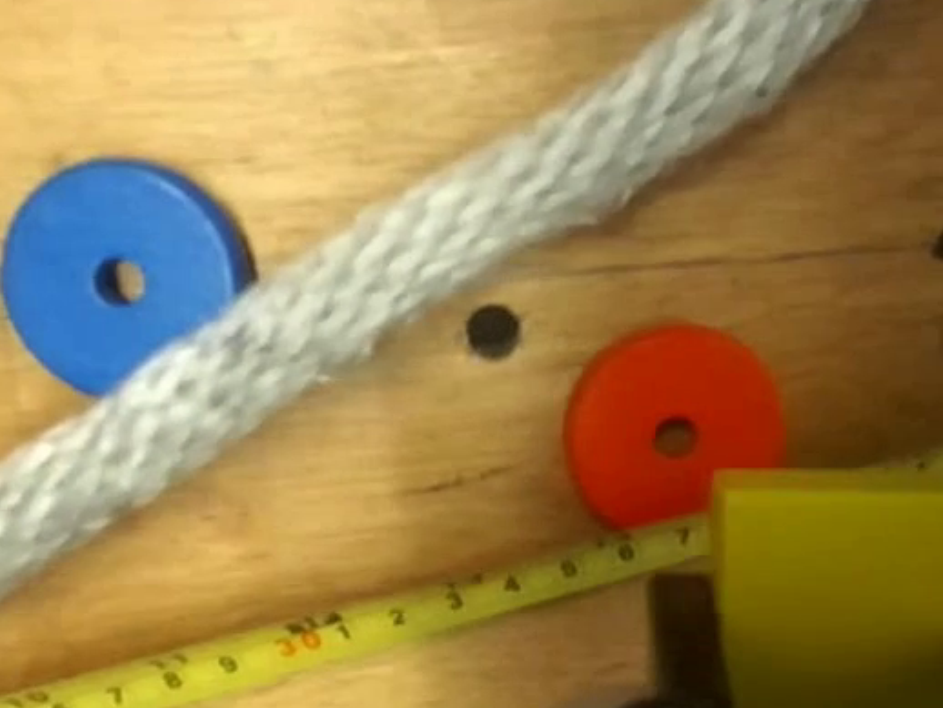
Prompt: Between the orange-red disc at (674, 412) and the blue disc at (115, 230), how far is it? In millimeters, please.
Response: 92

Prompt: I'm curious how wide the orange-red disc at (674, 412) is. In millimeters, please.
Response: 35

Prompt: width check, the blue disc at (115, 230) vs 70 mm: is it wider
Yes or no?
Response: No

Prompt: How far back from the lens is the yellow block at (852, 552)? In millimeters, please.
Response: 151

